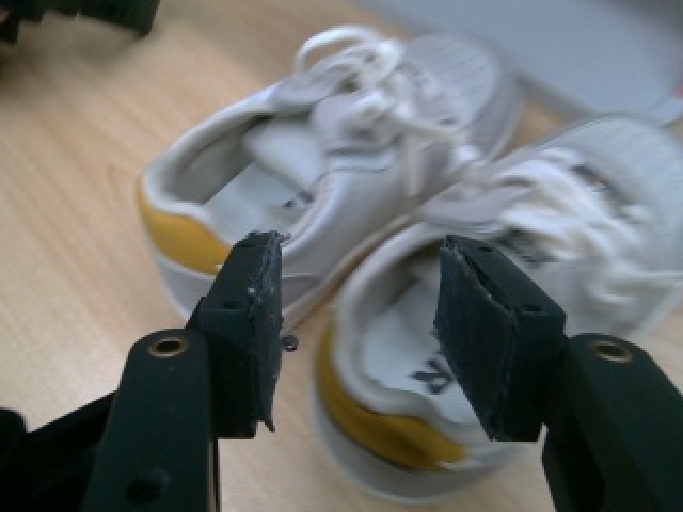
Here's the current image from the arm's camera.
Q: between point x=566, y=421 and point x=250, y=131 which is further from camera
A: Of point x=566, y=421 and point x=250, y=131, the one farther from the camera is point x=250, y=131.
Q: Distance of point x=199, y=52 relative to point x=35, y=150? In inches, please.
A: The real-world distance between point x=35, y=150 and point x=199, y=52 is approximately 4.0 inches.
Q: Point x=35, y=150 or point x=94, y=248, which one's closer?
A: Comparing how far point x=94, y=248 and point x=35, y=150 are from the camera, the nearer is point x=94, y=248.
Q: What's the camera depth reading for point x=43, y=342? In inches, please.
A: From the viewpoint of this photo, point x=43, y=342 is 7.3 inches away.
